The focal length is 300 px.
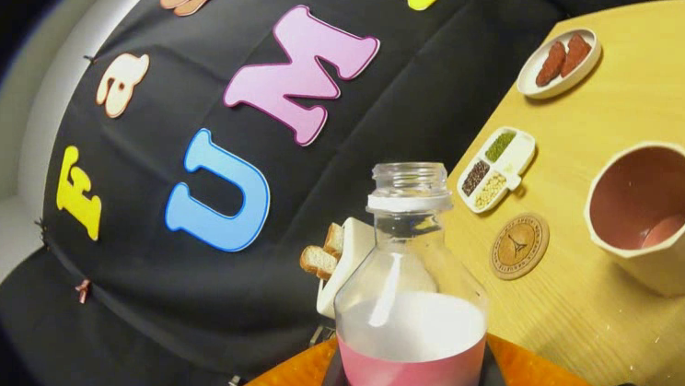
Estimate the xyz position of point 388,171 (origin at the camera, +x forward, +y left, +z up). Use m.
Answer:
(0.105, -0.016, 0.009)

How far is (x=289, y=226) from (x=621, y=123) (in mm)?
712

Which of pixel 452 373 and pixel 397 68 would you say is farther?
pixel 397 68

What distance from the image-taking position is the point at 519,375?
0.259 ft

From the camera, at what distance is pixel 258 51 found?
2.185 ft

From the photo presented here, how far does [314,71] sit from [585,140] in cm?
59.2

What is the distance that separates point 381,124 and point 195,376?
1076 mm

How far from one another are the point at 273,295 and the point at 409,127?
0.61m

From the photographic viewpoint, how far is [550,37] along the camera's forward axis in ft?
1.81

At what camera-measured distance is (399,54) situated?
0.66 m

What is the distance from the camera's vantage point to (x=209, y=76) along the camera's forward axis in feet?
2.24

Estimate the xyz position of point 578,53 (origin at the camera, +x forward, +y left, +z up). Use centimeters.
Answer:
(37.1, -40.4, 31.5)

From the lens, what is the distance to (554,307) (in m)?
0.23

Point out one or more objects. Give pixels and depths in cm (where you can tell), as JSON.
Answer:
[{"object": "cream cup", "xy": [654, 216]}, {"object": "round cork coaster", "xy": [520, 245], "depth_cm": 32.5}]

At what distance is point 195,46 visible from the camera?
67.1 cm

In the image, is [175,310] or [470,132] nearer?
[470,132]

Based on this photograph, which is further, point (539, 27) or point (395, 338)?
point (539, 27)

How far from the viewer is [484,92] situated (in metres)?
0.67
